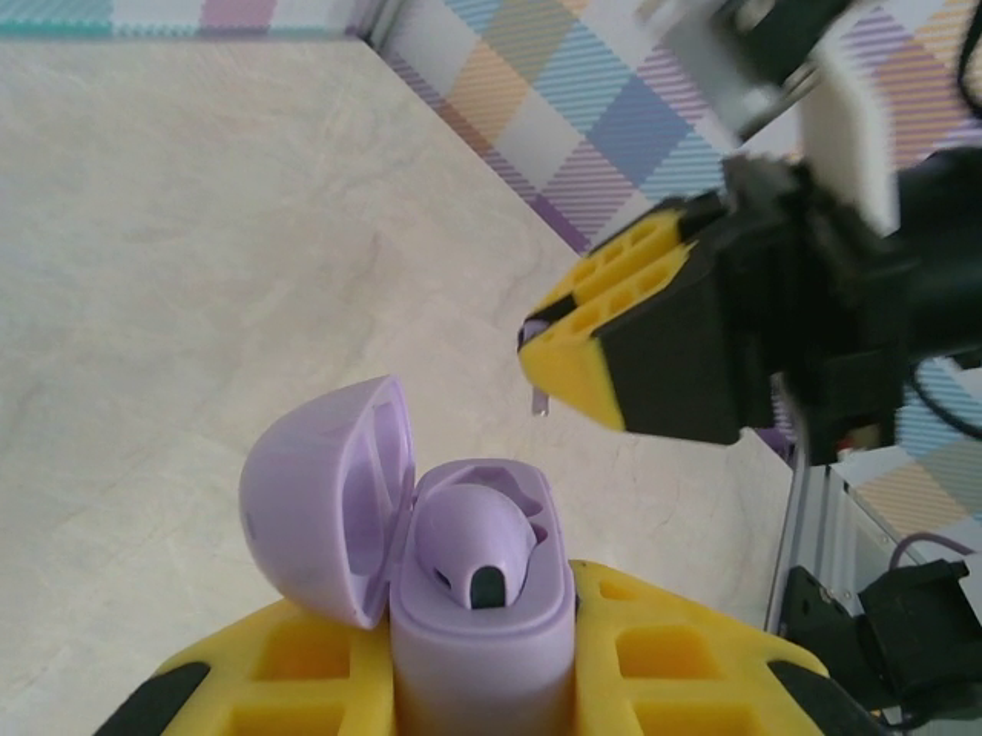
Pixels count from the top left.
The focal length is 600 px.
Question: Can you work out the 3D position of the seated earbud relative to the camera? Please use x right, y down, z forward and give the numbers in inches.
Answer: 0.0, 0.7, 2.4

